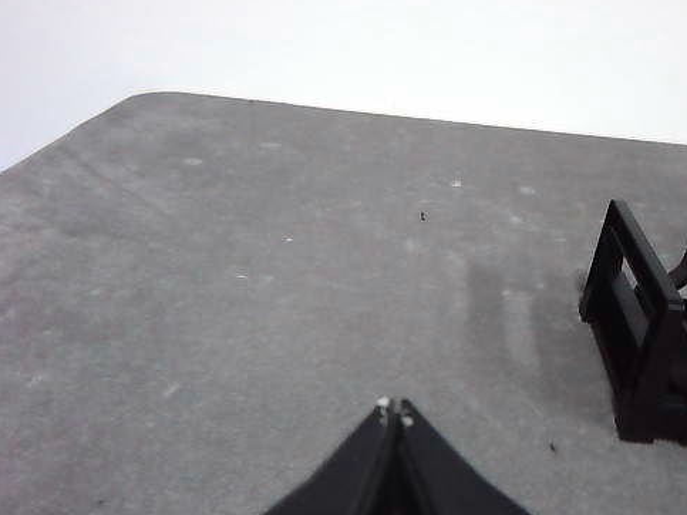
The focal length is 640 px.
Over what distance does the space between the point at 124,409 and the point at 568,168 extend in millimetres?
496

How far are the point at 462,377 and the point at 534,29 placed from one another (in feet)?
1.691

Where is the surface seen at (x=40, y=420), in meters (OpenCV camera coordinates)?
(-0.138, 0.075, 0.305)

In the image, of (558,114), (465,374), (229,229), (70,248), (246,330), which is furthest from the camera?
(558,114)

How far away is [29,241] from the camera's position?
455 mm

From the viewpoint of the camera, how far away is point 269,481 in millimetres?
275

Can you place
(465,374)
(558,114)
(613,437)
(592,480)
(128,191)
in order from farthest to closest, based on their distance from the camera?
(558,114) > (128,191) > (465,374) > (613,437) > (592,480)

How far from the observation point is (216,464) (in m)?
0.283

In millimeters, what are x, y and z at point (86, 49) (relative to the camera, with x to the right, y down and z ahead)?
(-295, -240, 790)

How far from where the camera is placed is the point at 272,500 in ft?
0.875

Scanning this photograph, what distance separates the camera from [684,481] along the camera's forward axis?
28.1 cm

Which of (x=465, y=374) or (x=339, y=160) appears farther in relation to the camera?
(x=339, y=160)

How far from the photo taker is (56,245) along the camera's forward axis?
0.451 m

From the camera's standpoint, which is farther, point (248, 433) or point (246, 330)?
point (246, 330)

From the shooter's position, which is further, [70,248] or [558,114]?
[558,114]

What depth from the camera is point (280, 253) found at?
0.453 m

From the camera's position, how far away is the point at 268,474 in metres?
0.278

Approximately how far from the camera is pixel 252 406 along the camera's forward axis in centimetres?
31.6

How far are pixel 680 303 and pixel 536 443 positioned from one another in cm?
9.2

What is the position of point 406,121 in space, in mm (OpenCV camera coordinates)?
(73, -157, 754)

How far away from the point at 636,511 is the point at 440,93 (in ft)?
1.916

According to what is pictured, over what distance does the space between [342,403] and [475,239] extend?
21.7 centimetres

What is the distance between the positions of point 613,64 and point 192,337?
1.938ft
